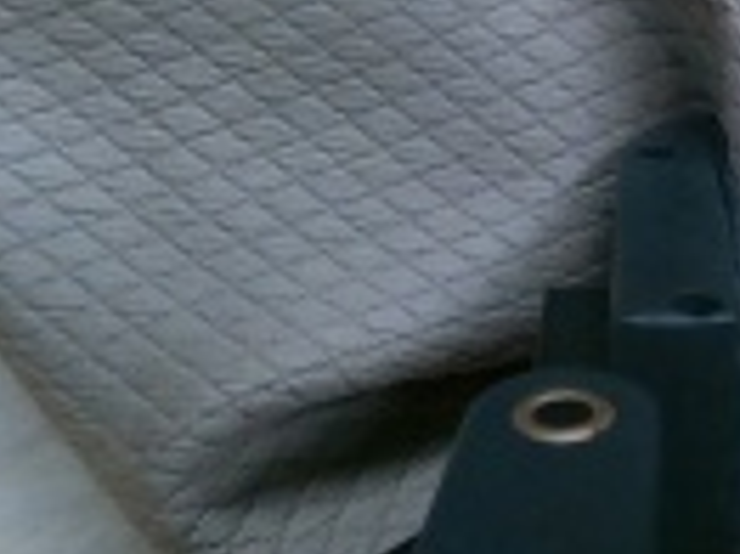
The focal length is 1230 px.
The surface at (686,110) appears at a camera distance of 9.5cm.
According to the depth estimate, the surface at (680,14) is 9.2cm from the camera.
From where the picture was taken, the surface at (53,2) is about 9.2cm away.
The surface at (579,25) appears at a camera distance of 9.2cm.
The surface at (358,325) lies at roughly 9.4cm from the camera.
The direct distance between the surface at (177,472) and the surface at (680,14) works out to 5.0cm.
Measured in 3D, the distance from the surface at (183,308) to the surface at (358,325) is 1.2cm.
